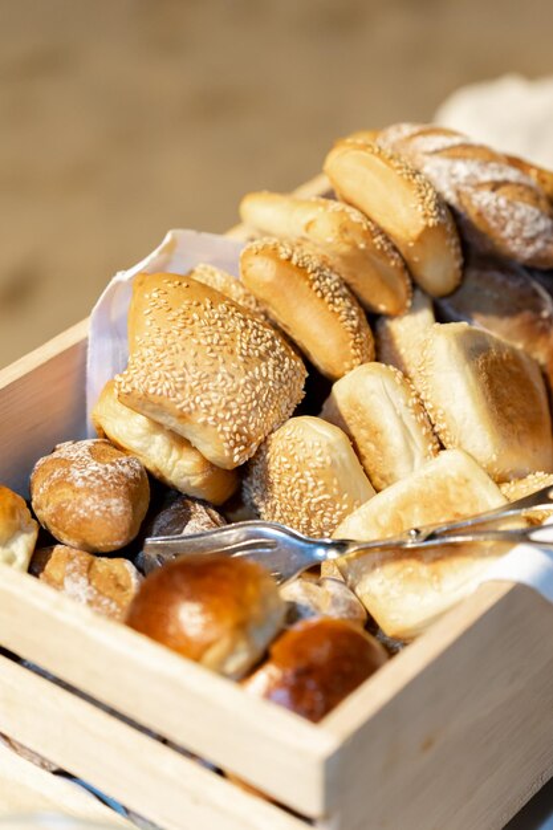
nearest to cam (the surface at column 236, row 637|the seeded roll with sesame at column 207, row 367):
the surface at column 236, row 637
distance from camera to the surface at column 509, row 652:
79 centimeters
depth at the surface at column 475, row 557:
81 centimeters
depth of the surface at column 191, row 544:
85 centimeters
